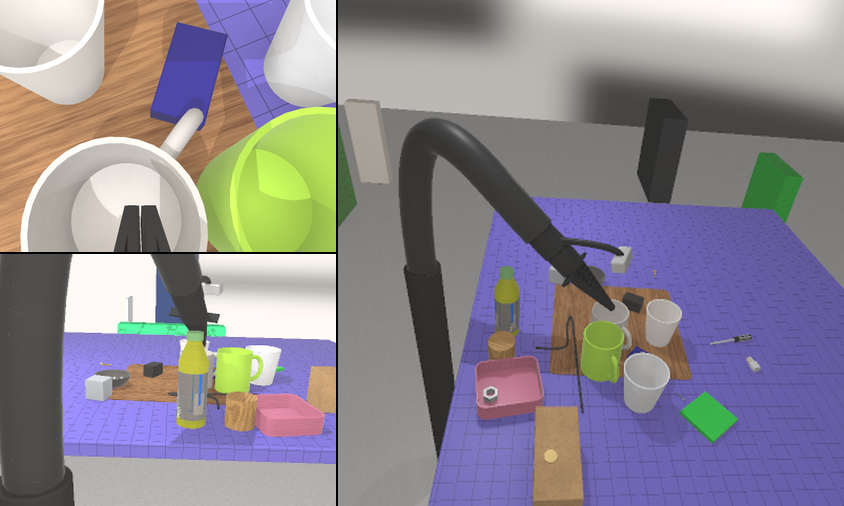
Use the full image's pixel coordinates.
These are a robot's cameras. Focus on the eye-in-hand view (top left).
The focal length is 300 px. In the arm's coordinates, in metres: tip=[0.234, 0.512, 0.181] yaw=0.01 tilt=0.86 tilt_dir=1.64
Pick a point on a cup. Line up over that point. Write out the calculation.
Cup: at (314, 55)
Where the gripper would land if lowered vertically: (143, 207)
Offset right in the picture: about 0.091 m
Offset up in the picture: about 0.079 m
Picture right, in the arm's axes = (cos(yaw), sin(yaw)) = (cos(0.01), sin(0.01)) = (1.000, 0.010)
Picture up, in the arm's axes = (-sin(yaw), cos(yaw)) = (-0.010, 1.000)
Move = offset right * picture right + offset up * picture up = 0.091 * (1.000, 0.010) + 0.079 * (-0.010, 1.000) = (0.090, 0.080) m
Target = tip + move = (0.234, 0.512) + (0.090, 0.080) = (0.324, 0.592) m
Length of the move = sqrt(0.090^2 + 0.080^2) = 0.120 m
Lined up before moving (within 0.02 m)? 0.120 >= 0.02, so no
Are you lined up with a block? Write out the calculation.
Block: at (188, 73)
Where the gripper would land if lowered vertically: (143, 207)
Offset right in the picture: about 0.033 m
Offset up in the picture: about 0.091 m
Picture right, in the arm's axes = (cos(yaw), sin(yaw)) = (cos(0.01), sin(0.01)) = (1.000, 0.010)
Picture up, in the arm's axes = (-sin(yaw), cos(yaw)) = (-0.010, 1.000)
Move = offset right * picture right + offset up * picture up = 0.033 * (1.000, 0.010) + 0.091 * (-0.010, 1.000) = (0.032, 0.091) m
Target = tip + move = (0.234, 0.512) + (0.032, 0.091) = (0.266, 0.603) m
Length of the move = sqrt(0.032^2 + 0.091^2) = 0.096 m
Lined up (within 0.02 m)? 0.096 >= 0.02, so no
